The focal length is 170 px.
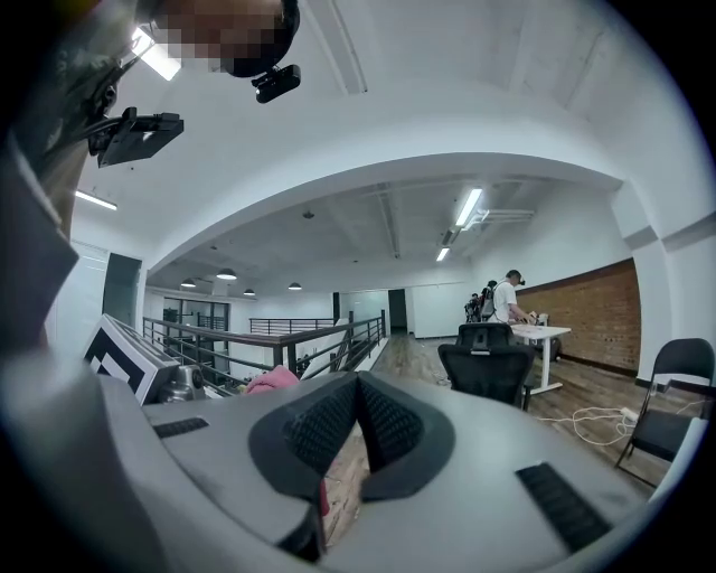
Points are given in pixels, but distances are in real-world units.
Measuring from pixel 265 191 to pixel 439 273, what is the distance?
5.38 metres

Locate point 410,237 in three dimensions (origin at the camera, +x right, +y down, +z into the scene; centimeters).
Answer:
(154.9, -134.5, 474.3)

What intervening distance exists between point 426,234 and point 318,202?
312.8cm

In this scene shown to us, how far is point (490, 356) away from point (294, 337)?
122.6 centimetres

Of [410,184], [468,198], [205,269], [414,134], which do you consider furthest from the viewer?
[205,269]

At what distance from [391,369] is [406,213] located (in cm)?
330.5

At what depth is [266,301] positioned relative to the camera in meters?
5.76

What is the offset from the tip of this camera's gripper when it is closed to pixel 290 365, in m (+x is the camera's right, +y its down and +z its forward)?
(-0.499, 0.565, 1.036)

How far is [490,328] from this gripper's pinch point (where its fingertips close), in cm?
89.8

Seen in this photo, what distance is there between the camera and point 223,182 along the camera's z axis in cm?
157.4

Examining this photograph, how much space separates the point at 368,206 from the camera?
3.25 metres

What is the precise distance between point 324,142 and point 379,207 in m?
2.29

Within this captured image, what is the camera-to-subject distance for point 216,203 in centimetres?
152.7

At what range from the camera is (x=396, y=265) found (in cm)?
555.6

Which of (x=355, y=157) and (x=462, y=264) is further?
(x=462, y=264)

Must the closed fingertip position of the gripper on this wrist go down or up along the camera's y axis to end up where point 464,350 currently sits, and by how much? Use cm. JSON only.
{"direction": "down", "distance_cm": 29.2}

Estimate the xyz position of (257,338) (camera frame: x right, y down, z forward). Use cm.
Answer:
(-74.5, 41.3, 111.6)

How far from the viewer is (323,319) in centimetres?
536.3

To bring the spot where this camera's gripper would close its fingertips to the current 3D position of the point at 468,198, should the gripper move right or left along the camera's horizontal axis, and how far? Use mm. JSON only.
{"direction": "right", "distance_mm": 1755}

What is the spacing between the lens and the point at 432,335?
201.12 inches

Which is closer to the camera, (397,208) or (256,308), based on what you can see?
(397,208)

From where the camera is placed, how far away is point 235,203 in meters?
1.38

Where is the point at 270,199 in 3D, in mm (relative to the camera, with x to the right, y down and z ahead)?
(-739, -708, 1244)

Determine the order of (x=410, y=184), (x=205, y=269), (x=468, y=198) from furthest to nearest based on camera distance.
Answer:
(x=205, y=269)
(x=410, y=184)
(x=468, y=198)

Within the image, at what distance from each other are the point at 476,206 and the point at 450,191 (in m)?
0.57

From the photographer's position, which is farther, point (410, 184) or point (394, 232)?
point (394, 232)

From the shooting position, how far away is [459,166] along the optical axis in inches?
36.46
